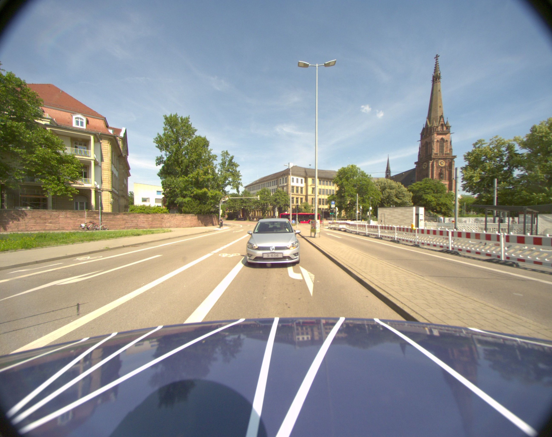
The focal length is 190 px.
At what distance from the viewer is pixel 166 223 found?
29.2m

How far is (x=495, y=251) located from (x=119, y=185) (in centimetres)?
5695

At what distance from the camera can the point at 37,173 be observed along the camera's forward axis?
22.3m

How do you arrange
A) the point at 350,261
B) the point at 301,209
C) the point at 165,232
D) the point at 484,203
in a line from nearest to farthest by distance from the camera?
the point at 350,261
the point at 165,232
the point at 484,203
the point at 301,209

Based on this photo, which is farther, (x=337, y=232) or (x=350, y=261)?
(x=337, y=232)

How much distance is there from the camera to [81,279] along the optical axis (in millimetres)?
5727

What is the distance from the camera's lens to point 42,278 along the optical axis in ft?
19.2

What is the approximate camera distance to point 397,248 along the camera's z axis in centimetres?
1098

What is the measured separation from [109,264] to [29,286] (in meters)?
2.52

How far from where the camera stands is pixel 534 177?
35378 mm

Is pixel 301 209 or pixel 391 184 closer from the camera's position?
pixel 391 184

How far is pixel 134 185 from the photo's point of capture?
7653 cm

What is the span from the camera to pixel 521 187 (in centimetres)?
3755

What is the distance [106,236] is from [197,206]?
61.5 ft

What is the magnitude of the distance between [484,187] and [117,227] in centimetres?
7043

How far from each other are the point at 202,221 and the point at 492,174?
62747 millimetres

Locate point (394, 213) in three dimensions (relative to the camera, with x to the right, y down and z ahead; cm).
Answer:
(1292, -80, 2134)

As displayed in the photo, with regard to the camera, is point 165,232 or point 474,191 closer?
point 165,232

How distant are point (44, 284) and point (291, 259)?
6.96m

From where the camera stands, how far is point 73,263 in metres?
8.01

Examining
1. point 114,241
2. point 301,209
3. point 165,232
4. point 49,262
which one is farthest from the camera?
point 301,209

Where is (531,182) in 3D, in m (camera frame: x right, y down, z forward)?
(50.48, -7.53, 38.52)

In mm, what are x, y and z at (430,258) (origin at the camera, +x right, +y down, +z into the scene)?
(6643, 1610, 8367)
